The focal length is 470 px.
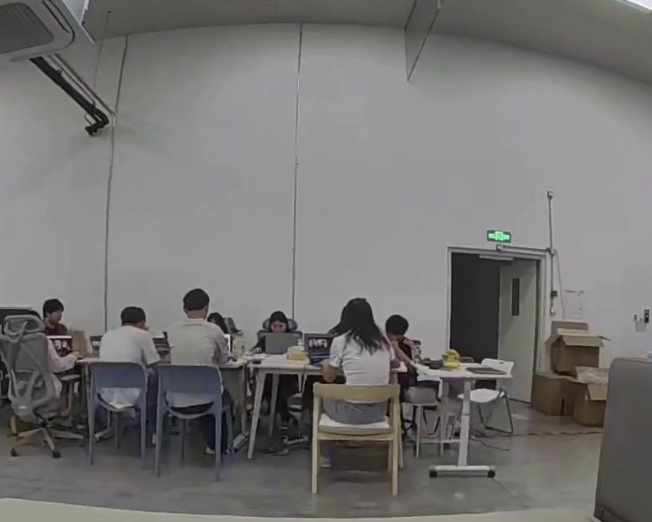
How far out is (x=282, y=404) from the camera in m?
4.429

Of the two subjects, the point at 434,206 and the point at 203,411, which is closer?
the point at 203,411

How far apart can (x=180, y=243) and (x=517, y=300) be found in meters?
4.881

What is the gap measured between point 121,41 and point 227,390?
580.8cm

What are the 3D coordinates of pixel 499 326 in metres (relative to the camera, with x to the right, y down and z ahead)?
(2.680, 0.931, 6.853)

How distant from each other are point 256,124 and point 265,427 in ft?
13.188

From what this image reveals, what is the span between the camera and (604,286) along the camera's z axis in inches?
246.38

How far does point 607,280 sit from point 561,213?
123.8cm

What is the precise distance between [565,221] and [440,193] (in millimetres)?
1947

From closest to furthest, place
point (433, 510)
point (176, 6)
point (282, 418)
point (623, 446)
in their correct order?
point (623, 446) < point (433, 510) < point (282, 418) < point (176, 6)

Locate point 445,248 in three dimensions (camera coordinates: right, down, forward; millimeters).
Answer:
(1587, -199, 6167)

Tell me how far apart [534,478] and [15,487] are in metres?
3.686

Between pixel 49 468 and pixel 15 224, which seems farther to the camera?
pixel 15 224

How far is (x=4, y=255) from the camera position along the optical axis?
5.851 meters

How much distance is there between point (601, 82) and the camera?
671.6 cm

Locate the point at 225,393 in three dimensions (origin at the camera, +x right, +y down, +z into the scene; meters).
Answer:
(-0.719, 0.921, 3.160)

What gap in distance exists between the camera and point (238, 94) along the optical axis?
631.1cm

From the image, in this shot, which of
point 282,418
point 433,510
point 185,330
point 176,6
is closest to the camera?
point 433,510

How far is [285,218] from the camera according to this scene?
6097 millimetres

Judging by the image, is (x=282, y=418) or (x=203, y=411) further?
(x=282, y=418)

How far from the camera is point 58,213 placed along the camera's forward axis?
5970 mm

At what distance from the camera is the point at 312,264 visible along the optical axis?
6.031 m

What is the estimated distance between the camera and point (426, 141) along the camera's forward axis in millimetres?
6357
